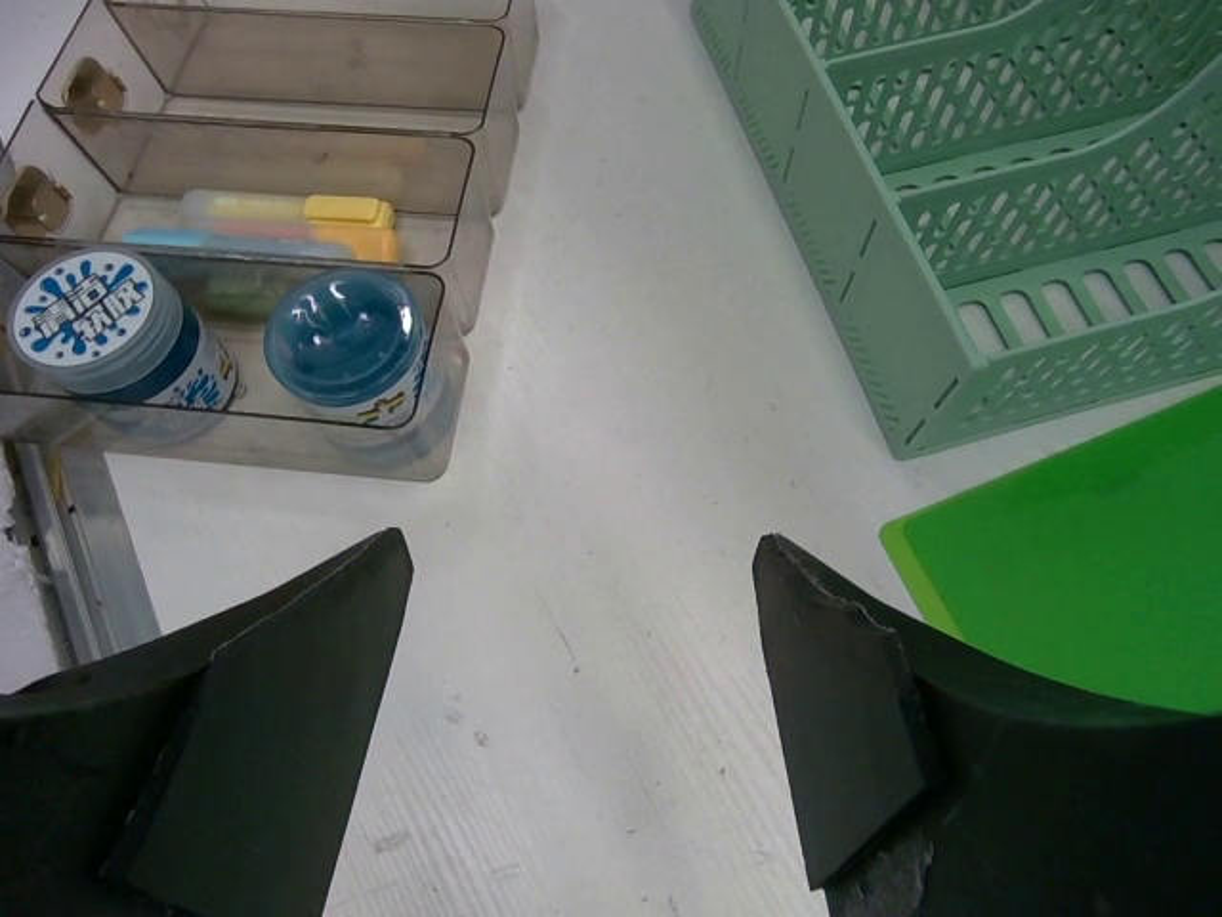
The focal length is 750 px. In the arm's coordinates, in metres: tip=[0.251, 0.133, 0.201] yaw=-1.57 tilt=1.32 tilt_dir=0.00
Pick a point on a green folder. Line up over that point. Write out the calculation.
Green folder: pixel (1075, 568)
Where the gripper would land: (597, 692)
Gap right in the picture ≈ 0.214 m
Gap up in the picture ≈ 0.054 m
Picture right, in the arm's axes = (cos(yaw), sin(yaw)) = (cos(-1.57), sin(-1.57)) = (0.001, -1.000)
Picture up, in the arm's axes = (-sin(yaw), cos(yaw)) = (1.000, 0.001)
Move = gap right * picture right + gap up * picture up = 0.214 * (0.001, -1.000) + 0.054 * (1.000, 0.001) = (0.054, -0.214) m
Goal = tip + move = (0.251, 0.133) + (0.054, -0.214) = (0.305, -0.081) m
Length of the move = sqrt(0.054^2 + (-0.214)^2) = 0.221 m
Lined up to begin with (within 0.02 m)? 0.221 >= 0.02, so no
